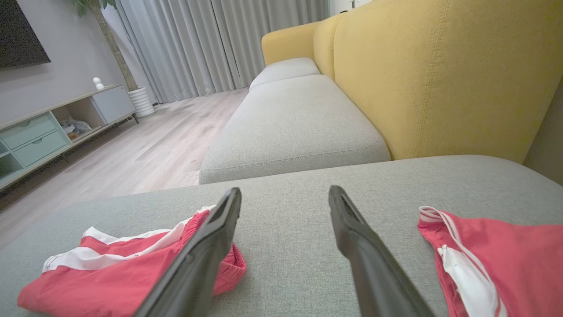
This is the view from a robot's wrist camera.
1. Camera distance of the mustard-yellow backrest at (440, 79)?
Around 0.430 m.
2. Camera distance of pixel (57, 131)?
Around 1.801 m.
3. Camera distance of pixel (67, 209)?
Around 0.518 m.
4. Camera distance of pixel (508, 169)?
Around 0.359 m.
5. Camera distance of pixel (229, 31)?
Around 3.156 m.
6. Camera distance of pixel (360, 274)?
Around 0.071 m.
